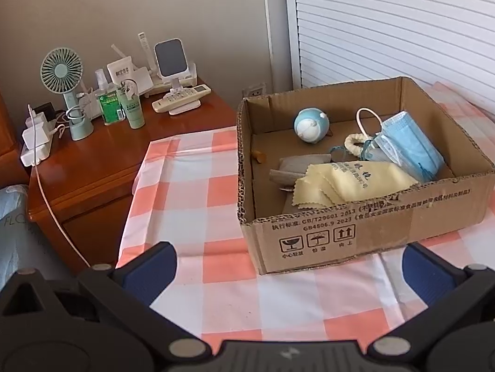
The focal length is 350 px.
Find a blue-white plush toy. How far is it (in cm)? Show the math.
Position in the image: (310, 124)
Edges: (300, 139), (321, 111)
Apparent size = √((321 - 300)² + (139 - 111)²) = 35 px
Actual size ≈ 4.6 cm
Distance from the camera = focal length · actual size / apparent size = 350 · 4.6 / 35 = 46.0 cm
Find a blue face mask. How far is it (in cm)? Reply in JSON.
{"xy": [400, 141], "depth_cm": 36.4}
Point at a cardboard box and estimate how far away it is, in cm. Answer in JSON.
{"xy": [312, 238], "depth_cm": 29.9}
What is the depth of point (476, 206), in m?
0.313
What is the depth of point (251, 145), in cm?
47.8
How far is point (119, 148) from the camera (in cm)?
63.2
